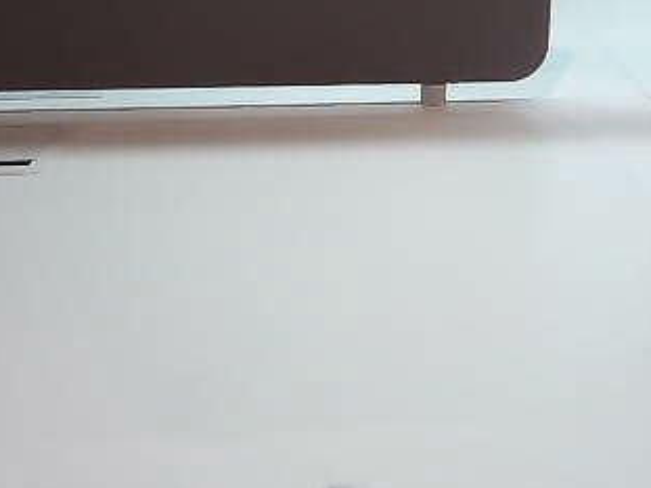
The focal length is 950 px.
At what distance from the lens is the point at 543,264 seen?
556mm

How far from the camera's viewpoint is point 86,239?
2.015ft

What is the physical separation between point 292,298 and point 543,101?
0.41m

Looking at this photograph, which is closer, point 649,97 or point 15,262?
point 15,262

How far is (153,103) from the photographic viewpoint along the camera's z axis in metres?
0.87

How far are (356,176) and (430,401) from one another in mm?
282

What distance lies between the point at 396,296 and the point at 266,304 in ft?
0.23

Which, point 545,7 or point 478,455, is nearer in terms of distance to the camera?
point 478,455

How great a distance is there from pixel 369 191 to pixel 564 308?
7.87 inches

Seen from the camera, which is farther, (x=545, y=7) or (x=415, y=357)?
(x=545, y=7)

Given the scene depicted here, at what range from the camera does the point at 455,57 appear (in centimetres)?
82.4

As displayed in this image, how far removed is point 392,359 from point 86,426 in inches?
5.64

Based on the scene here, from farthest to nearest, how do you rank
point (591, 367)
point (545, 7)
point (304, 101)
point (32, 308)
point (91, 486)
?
point (304, 101), point (545, 7), point (32, 308), point (591, 367), point (91, 486)

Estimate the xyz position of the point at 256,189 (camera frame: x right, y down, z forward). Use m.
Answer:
(-0.049, -0.039, 0.676)

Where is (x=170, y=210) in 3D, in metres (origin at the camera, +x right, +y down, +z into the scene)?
(-0.104, -0.023, 0.651)

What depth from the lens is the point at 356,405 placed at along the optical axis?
0.44 meters

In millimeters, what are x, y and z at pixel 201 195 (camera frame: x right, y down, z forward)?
(-86, -34, 672)

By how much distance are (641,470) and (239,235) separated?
0.988 ft

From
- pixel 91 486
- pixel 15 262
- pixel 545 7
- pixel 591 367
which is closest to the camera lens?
pixel 91 486

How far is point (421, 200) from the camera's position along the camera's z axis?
0.65m

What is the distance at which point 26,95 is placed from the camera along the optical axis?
88.5 centimetres

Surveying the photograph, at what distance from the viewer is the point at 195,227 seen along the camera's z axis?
2.049ft

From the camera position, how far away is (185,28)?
81.3cm
